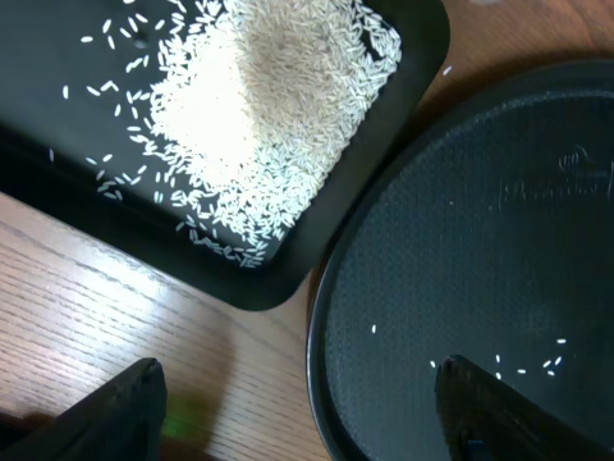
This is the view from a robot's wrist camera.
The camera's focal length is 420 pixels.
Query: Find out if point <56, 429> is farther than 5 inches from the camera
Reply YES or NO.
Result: NO.
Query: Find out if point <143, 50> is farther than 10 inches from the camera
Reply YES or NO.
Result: NO.
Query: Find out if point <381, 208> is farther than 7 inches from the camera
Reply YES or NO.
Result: YES.
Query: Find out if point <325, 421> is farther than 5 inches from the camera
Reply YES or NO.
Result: YES.
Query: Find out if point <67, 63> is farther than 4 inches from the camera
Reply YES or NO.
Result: YES.
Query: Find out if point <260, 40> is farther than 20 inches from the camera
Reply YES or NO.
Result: NO.
